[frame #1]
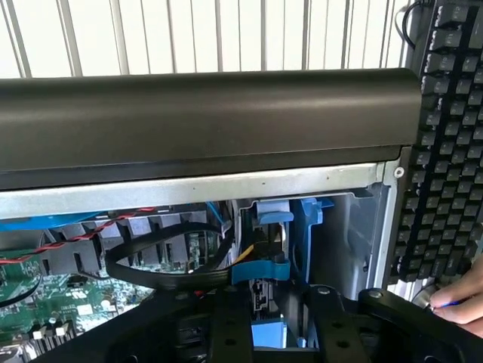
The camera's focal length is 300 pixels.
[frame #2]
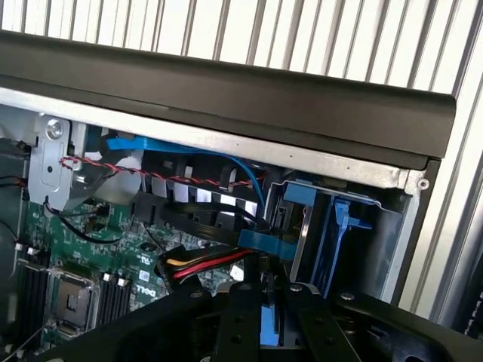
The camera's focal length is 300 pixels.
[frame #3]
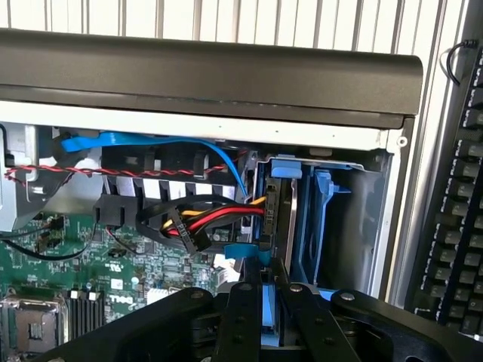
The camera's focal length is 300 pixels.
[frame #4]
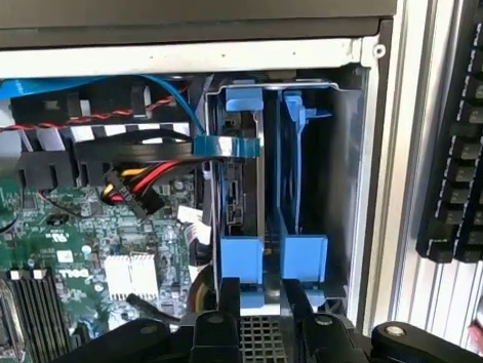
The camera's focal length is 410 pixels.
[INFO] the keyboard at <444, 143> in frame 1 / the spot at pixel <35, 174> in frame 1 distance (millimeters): 330
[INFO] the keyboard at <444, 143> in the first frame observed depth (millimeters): 287
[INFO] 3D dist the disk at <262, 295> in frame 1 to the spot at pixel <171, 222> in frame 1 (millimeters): 77
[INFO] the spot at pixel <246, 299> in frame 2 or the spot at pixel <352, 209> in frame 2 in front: spot at pixel <246, 299> in frame 2
